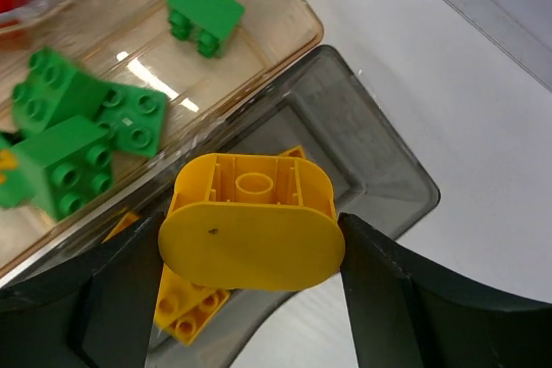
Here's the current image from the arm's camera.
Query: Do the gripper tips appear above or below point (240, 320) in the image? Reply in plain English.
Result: The gripper tips appear above point (240, 320) in the image.
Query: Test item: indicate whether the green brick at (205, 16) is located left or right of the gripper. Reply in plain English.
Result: The green brick at (205, 16) is positioned to the gripper's left.
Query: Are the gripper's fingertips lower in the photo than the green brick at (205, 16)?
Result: Yes.
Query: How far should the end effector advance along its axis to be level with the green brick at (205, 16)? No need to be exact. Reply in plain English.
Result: Only counting the approach direction, the green brick at (205, 16) is forward of the fingertip plane by 3 inches.
